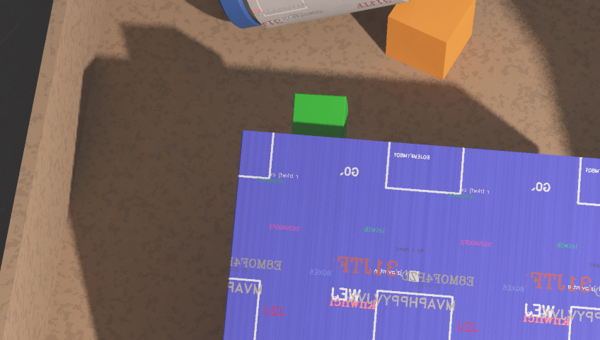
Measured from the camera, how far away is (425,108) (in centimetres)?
126.0

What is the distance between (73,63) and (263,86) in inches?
5.21

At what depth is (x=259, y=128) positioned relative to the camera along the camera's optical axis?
1.252 metres

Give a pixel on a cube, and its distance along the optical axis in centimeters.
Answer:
(429, 33), 124.1 centimeters

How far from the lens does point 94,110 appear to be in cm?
125.9

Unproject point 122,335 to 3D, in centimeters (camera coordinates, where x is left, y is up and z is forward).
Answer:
(10.1, -9.4, 117.6)

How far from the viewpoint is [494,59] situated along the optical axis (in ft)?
4.199

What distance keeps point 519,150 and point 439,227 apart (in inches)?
6.48

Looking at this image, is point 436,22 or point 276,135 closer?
point 276,135

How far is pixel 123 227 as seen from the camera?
121.5 cm

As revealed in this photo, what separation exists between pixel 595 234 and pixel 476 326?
0.080m

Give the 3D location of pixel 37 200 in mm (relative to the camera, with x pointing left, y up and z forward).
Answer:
(142, -17, 1114)

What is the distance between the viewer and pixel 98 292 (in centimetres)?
119.1

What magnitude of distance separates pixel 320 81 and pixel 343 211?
188 millimetres

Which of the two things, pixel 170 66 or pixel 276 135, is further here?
pixel 170 66

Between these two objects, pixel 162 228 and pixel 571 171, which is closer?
pixel 571 171

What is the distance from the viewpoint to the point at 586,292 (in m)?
1.087

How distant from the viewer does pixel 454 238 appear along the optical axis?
1095 mm
